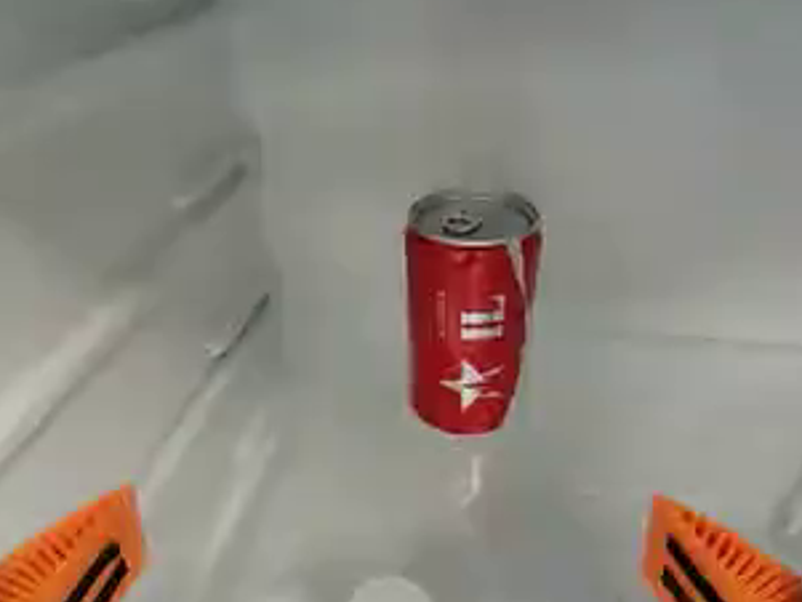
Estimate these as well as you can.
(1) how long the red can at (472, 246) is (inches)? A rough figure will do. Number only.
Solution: 4
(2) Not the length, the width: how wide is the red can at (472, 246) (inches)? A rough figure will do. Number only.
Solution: 2
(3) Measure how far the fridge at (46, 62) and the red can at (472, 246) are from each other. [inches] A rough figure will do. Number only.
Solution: 6
